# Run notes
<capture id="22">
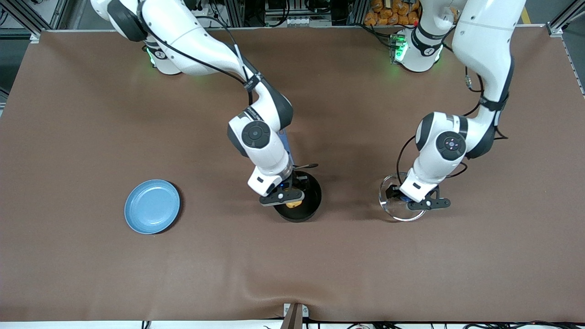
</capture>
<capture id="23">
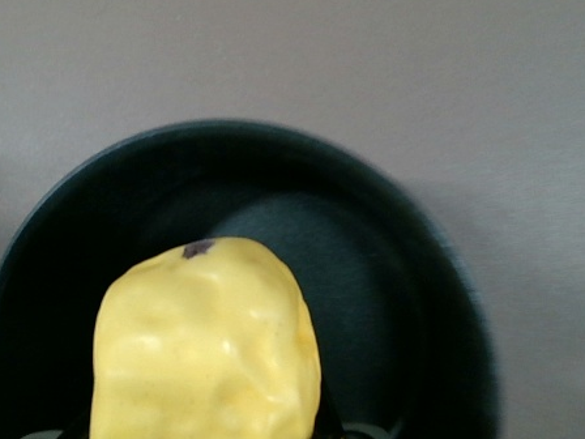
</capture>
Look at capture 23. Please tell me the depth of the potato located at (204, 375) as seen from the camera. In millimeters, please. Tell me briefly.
The potato located at (204, 375) sits about 112 mm away.
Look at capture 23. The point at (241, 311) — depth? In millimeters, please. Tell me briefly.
About 117 mm.
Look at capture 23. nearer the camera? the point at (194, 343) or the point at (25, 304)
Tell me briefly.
The point at (194, 343) is closer to the camera.
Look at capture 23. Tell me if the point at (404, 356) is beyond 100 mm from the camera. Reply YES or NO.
YES
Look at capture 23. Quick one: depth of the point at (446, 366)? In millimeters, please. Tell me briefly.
It's 204 mm away.
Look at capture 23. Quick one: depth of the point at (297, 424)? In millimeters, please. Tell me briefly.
117 mm from the camera.
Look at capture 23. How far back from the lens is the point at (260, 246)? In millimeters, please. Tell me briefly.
134 mm, roughly.
